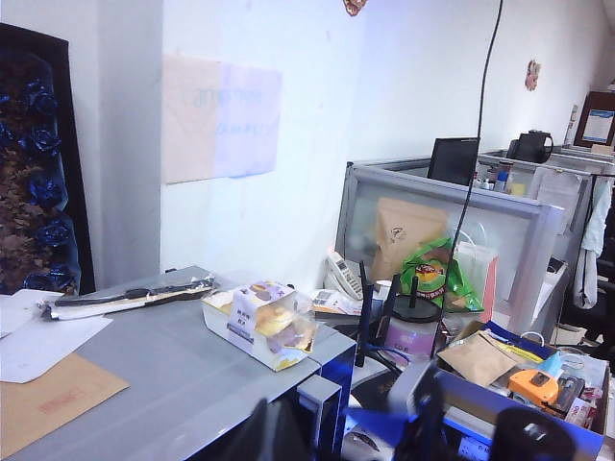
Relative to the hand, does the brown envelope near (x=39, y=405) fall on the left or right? left
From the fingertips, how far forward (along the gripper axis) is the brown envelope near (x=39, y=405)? 18.9 centimetres
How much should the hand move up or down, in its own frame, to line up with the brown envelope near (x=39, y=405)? down 23.4 centimetres
